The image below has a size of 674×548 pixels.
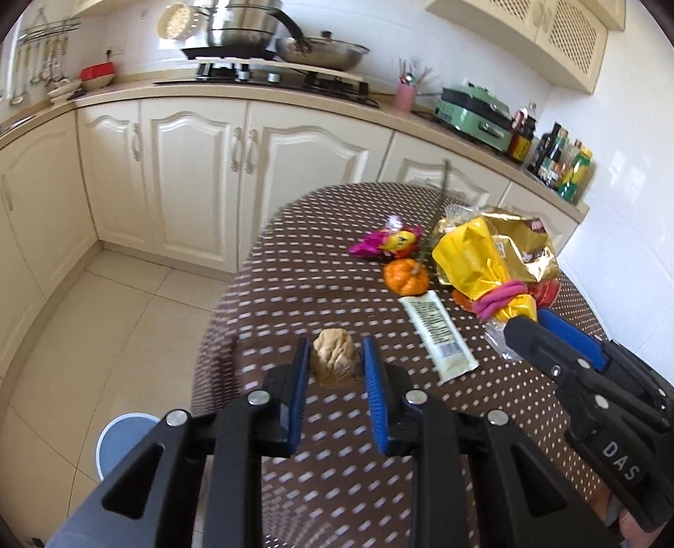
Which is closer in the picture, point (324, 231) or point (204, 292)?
point (324, 231)

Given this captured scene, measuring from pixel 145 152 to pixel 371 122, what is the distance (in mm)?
762

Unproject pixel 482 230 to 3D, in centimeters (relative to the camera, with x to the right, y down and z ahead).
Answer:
(8.1, -2.5, 13.5)

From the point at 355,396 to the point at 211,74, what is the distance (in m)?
1.085

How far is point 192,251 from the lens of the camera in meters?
0.992

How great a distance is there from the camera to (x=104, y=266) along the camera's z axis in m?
0.972

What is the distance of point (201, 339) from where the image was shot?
892mm

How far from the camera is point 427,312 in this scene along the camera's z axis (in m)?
0.226

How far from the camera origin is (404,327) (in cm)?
21.2

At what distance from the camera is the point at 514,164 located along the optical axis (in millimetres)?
796

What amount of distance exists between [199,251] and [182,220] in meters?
0.147

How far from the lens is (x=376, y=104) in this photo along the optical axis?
76.5 centimetres

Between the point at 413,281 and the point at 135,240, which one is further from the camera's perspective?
the point at 135,240

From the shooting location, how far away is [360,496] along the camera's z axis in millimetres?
110

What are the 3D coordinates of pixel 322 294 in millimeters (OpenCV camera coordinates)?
(-11, 17, 217)

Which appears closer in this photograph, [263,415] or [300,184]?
[263,415]

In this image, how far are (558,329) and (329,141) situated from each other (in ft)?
2.340
